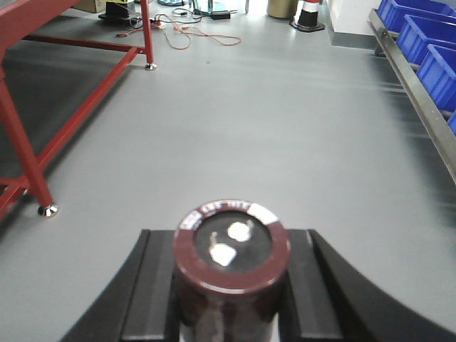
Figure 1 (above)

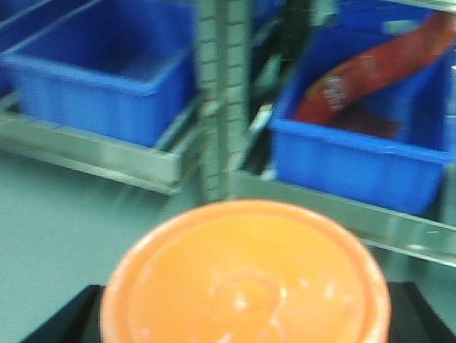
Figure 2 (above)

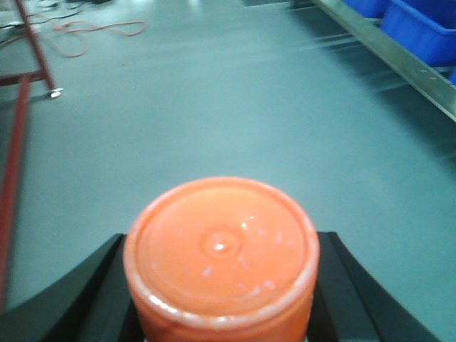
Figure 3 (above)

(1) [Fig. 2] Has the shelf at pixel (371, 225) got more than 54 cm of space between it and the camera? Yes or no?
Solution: yes
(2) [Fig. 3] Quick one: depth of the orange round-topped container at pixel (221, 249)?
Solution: about 10 cm
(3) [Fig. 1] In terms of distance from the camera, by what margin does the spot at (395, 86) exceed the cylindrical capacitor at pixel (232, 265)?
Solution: about 226 cm
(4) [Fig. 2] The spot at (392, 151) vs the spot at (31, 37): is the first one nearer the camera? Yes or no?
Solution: yes
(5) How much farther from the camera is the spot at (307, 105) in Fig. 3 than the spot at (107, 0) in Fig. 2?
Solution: 35 cm
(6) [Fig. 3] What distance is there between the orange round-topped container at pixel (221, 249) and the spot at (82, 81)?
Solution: about 194 cm
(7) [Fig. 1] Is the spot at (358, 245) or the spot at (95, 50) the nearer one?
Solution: the spot at (358, 245)
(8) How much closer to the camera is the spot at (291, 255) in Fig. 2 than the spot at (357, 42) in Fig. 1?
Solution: 263 cm
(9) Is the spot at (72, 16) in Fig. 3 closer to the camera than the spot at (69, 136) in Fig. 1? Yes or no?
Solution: no
